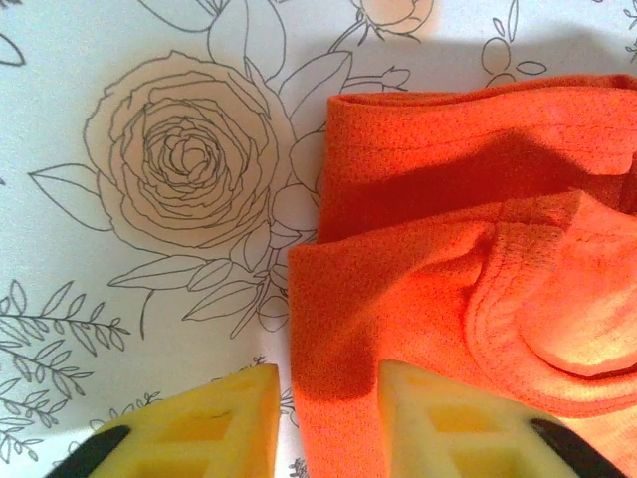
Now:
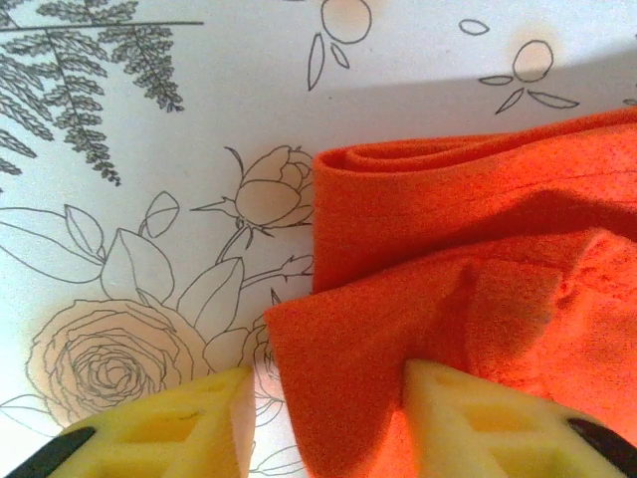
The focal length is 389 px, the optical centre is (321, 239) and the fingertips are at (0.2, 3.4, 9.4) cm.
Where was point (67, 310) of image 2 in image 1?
[159, 60]
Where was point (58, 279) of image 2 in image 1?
[162, 19]
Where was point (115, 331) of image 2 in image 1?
[207, 102]
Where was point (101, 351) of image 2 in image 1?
[184, 124]
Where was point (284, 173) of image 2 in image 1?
out of view
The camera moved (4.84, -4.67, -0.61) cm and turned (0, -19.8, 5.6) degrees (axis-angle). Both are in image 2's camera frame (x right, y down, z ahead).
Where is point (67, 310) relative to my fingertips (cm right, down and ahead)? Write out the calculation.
Same point in image 1: (159, 60)
Lens distortion: small
With the camera's turn undone = (159, 60) rotated by (0, 19.8, -5.6) degrees = (287, 84)
Disparity in y = 84 - 310 = -226 px
Pixels from centre = 84 - 239 = -155 px
Depth = (focal length * move down - pixels from centre * move ahead) / disparity = (389 * (-4.67) - (-155) * (-0.61)) / (-226) = (-1816.63 - 94.55) / (-226) = -1911.18 / (-226) = 8.5 cm
Right of the camera = (x - centre x) * depth / focal length = (67 - 321) * 8.5 / 389 = -5.6 cm
Down from the camera = (y - centre y) * depth / focal length = (310 - 239) * 8.5 / 389 = 1.6 cm
From the fingertips = (right, down, depth) - fingertips = (-5.6, 1.6, 8.5) - (0.2, 3.4, 9.4) = (-5.8, -1.8, -0.9) cm
Between the fingers? no
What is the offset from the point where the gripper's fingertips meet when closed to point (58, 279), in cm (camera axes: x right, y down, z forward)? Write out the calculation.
Same point in image 1: (162, 19)
Lens distortion: small
With the camera's turn undone = (162, 19) rotated by (0, 19.8, -5.6) degrees = (286, 46)
Disparity in y = 46 - 279 = -233 px
Pixels from centre = 46 - 239 = -193 px
Depth = (focal length * move down - pixels from centre * move ahead) / disparity = (389 * (-4.67) - (-193) * (-0.61)) / (-233) = (-1816.63 - 117.73) / (-233) = -1934.36 / (-233) = 8.3 cm
Right of the camera = (x - centre x) * depth / focal length = (58 - 321) * 8.3 / 389 = -5.6 cm
Down from the camera = (y - centre y) * depth / focal length = (279 - 239) * 8.3 / 389 = 0.9 cm
From the fingertips = (right, down, depth) - fingertips = (-5.6, 0.9, 8.3) - (0.2, 3.4, 9.4) = (-5.8, -2.5, -1.1) cm
Between the fingers? no
